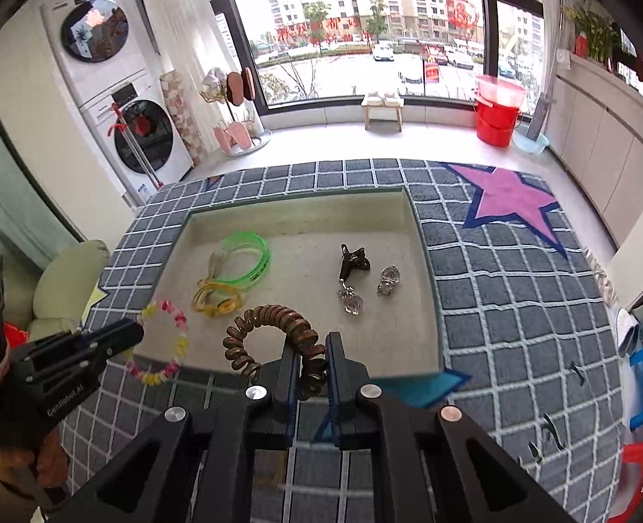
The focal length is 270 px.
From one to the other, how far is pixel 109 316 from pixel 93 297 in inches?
3.39

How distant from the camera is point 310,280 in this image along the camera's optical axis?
0.884ft

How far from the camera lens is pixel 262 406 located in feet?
0.224

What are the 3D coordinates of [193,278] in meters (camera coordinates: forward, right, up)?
(0.300, -0.158, -0.020)

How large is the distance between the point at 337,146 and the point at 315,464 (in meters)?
1.647

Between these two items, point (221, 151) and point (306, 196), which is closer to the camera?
point (306, 196)

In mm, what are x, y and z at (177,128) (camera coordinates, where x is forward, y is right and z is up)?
(1495, -999, 959)

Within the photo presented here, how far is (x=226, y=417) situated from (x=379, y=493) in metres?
0.044

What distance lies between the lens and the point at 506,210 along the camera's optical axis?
29.4cm

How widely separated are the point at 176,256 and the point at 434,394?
1.071 ft

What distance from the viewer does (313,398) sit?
19.8cm

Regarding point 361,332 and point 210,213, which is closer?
point 361,332

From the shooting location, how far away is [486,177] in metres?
0.340

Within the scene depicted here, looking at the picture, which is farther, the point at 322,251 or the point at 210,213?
the point at 210,213

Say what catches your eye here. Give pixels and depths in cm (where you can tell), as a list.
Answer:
- brown spiral hair tie [270, 321]
- small stool [381, 106]: 149.8 cm
- red bucket [495, 109]: 118.8 cm
- washing machine [140, 140]

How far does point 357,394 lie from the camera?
0.073 metres

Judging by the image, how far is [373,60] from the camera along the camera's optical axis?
4.729ft

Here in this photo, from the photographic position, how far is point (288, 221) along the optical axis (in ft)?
1.063
